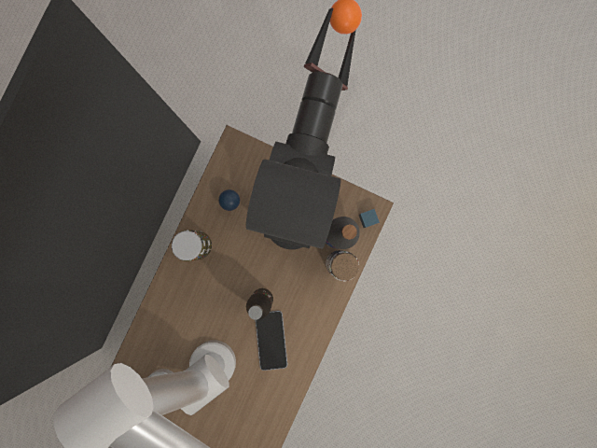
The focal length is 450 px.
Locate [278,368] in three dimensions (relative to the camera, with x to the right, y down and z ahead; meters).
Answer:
(-0.054, 0.384, 1.212)

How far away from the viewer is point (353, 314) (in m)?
1.946

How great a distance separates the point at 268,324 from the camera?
121.6 centimetres

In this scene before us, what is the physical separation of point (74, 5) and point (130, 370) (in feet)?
2.126

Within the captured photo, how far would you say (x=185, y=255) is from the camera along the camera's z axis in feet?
3.578

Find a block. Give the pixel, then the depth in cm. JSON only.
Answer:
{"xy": [368, 218], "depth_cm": 119.9}

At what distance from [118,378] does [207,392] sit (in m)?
0.380

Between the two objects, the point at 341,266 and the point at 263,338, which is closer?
the point at 341,266

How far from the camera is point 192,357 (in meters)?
1.184

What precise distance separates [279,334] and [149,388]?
51.7 cm

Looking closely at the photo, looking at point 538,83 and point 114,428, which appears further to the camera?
point 538,83

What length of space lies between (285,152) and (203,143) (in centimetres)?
122.1

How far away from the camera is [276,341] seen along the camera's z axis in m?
1.215

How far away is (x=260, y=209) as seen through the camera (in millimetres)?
622

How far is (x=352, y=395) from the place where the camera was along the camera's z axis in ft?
6.344

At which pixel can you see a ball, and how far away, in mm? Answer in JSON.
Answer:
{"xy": [229, 200], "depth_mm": 1178}

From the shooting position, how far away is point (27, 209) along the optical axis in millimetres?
964

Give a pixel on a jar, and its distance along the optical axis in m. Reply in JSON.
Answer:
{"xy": [191, 245], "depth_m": 1.092}

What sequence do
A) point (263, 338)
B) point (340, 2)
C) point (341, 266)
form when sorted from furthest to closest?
point (263, 338) > point (341, 266) > point (340, 2)

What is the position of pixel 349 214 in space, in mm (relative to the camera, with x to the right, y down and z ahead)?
(139, -27, 1238)
